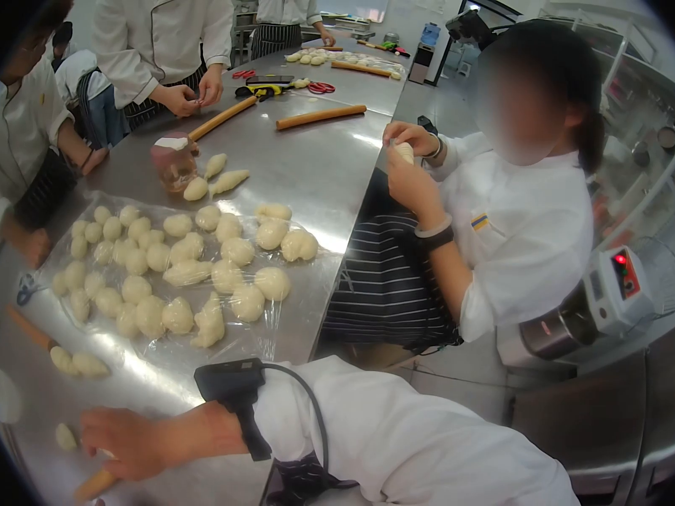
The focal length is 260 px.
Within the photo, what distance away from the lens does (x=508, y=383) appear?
1.019 meters

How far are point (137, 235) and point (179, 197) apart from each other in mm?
129

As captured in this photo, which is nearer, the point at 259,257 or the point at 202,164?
the point at 259,257

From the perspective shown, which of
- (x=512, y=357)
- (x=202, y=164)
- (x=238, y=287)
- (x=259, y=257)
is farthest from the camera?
(x=512, y=357)

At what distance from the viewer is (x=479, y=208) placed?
0.393m

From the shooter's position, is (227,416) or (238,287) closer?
(227,416)

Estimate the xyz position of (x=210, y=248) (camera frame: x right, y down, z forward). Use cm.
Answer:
(-19.3, -0.7, 36.0)

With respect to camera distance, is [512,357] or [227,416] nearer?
[227,416]

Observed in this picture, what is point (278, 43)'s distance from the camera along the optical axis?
1.161m

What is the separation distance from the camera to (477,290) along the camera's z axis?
1.246 ft

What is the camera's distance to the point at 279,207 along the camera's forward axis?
16.86 inches

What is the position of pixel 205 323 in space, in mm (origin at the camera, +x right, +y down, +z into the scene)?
(-172, 90, 296)

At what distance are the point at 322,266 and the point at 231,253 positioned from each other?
0.141m

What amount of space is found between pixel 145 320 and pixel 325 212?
352mm

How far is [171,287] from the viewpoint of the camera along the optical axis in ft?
1.052

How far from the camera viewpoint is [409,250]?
1.435 feet

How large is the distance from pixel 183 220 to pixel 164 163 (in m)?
0.139

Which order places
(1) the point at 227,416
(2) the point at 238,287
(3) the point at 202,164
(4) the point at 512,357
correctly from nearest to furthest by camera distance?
1. (1) the point at 227,416
2. (2) the point at 238,287
3. (3) the point at 202,164
4. (4) the point at 512,357

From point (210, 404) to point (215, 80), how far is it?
80.8 centimetres

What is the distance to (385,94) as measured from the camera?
857mm

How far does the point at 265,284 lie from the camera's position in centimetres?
34.1

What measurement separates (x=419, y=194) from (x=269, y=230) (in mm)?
246

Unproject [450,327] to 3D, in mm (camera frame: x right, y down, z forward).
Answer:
(270, 177, 556)
